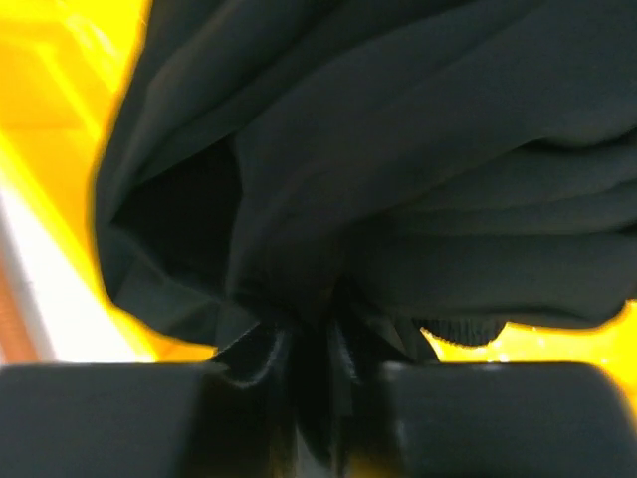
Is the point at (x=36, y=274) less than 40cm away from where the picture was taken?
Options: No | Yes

Yes

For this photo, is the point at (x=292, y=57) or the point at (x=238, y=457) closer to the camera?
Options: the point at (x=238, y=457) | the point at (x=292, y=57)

the point at (x=238, y=457)

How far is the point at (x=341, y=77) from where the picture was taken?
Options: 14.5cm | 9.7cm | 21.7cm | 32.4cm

9.7cm

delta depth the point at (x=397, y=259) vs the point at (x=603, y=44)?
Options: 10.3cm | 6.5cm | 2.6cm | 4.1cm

2.6cm

